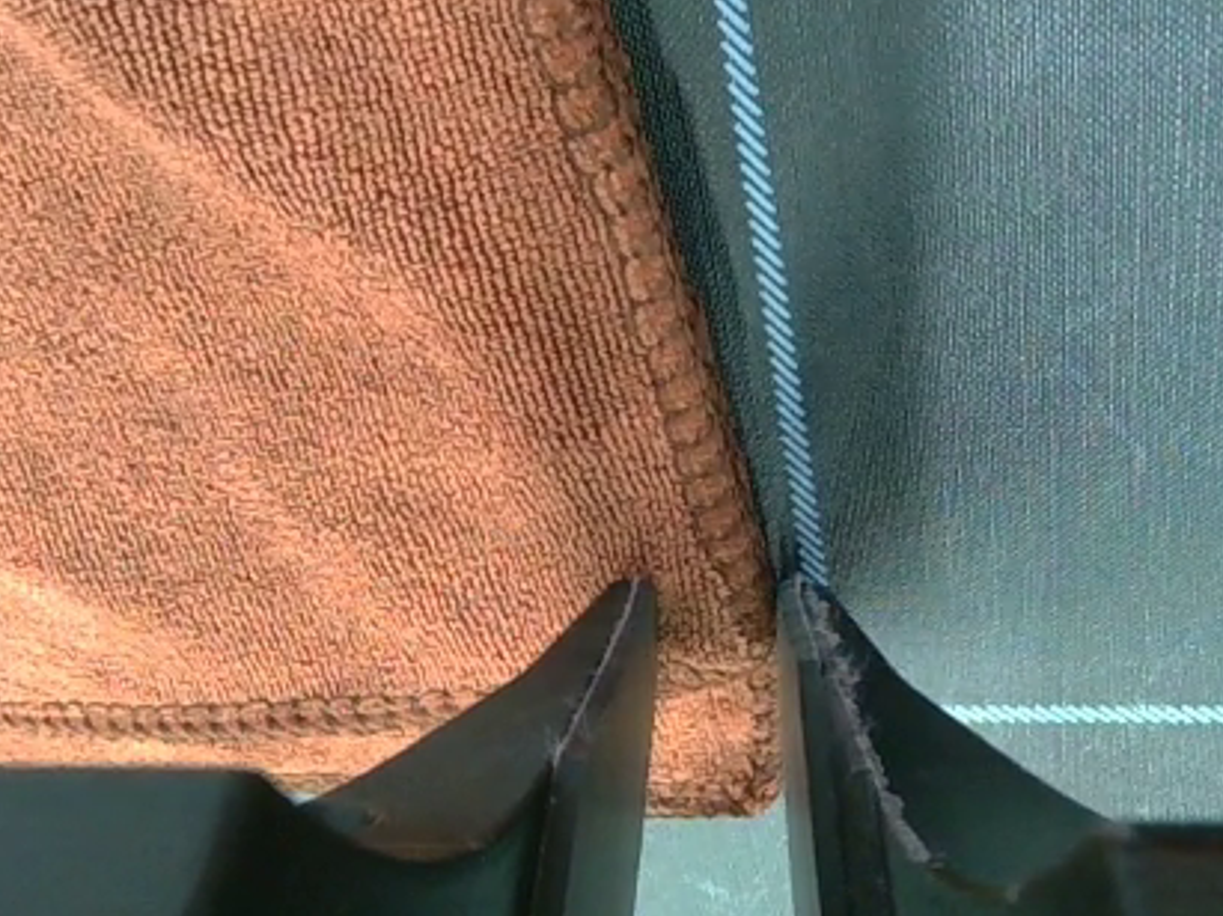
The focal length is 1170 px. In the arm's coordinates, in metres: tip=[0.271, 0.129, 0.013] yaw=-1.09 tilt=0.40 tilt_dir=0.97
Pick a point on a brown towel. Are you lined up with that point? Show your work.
Brown towel: at (242, 364)
Going straight down, the gripper lands at: (711, 614)
Error right in the image ≈ -0.058 m
Error up in the image ≈ 0.031 m
Image right, in the arm's axes = (cos(yaw), sin(yaw)) = (cos(-1.09), sin(-1.09)) = (0.462, -0.887)
Image up, in the arm's axes = (-sin(yaw), cos(yaw)) = (0.887, 0.462)
Move = error right · image right + error up · image up = -0.058 · (0.462, -0.887) + 0.031 · (0.887, 0.462) = (0.001, 0.066) m
Goal = tip + move = (0.271, 0.129) + (0.001, 0.066) = (0.272, 0.195) m
Distance to move = √(0.001² + 0.066²) = 0.066 m
Lined up (within 0.02 m)? 0.066 ≥ 0.02, so no
